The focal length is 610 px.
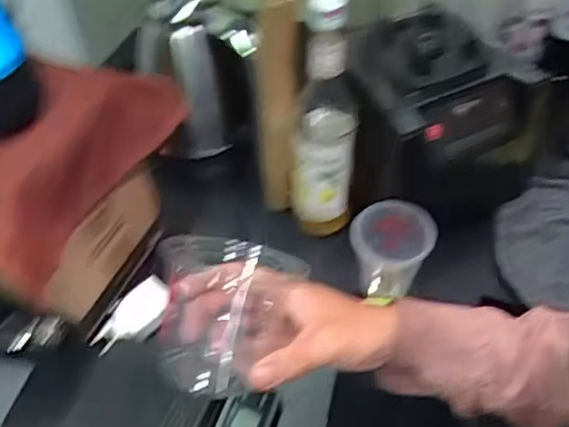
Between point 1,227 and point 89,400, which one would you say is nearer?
point 1,227

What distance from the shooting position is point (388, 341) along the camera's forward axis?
1.443ft

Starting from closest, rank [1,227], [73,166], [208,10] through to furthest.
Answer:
[1,227] < [73,166] < [208,10]

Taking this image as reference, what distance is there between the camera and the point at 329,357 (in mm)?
409

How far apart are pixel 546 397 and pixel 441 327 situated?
0.303ft

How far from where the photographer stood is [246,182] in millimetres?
847

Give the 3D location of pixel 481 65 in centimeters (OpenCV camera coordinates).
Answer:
(23.6, -17.6, 71.5)

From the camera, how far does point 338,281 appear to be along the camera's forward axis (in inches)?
32.66

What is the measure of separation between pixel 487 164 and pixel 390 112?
0.20 m

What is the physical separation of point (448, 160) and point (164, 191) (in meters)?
0.39

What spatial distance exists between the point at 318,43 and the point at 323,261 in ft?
1.05

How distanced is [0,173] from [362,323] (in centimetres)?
33.4

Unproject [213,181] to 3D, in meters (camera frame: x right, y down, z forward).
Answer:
(-0.097, -0.044, 0.836)

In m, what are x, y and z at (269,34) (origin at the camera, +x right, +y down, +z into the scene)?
(-0.013, -0.159, 0.543)

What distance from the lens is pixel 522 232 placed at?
786 millimetres

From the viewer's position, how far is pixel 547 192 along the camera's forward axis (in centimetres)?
84.4

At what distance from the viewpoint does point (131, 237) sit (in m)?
0.73

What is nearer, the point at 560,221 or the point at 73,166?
the point at 73,166

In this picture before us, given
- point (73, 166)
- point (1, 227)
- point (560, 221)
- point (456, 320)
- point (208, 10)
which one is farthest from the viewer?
point (560, 221)

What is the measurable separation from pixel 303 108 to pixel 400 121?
0.371ft

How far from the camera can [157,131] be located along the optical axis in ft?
2.40

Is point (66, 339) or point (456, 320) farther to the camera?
point (66, 339)

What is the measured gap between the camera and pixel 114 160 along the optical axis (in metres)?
0.72
